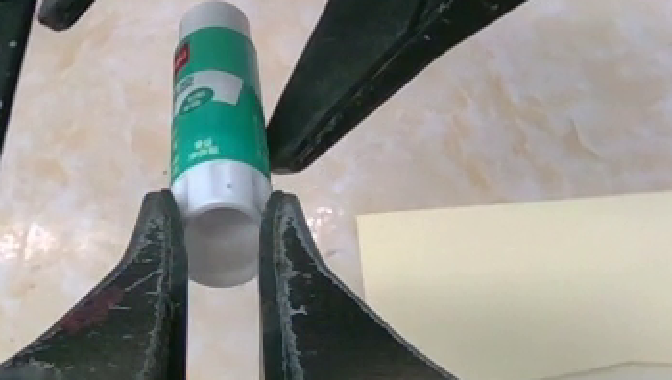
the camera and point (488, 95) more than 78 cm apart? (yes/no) No
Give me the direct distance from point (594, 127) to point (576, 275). 9 cm
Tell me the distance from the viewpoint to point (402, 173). 43 cm
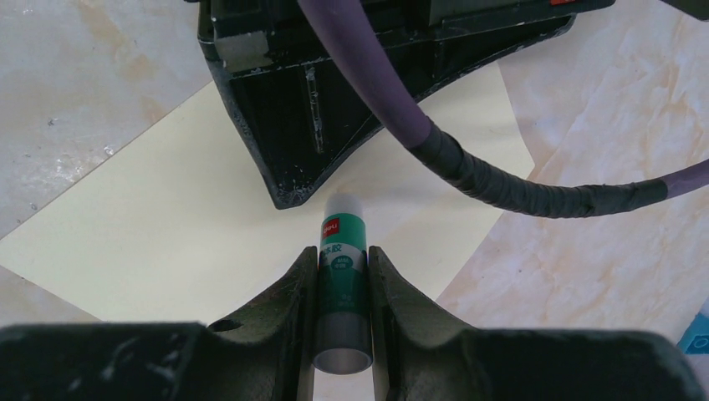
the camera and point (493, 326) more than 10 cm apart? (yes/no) Yes
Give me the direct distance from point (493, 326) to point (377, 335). 19 cm
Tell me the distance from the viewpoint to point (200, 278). 17 cm
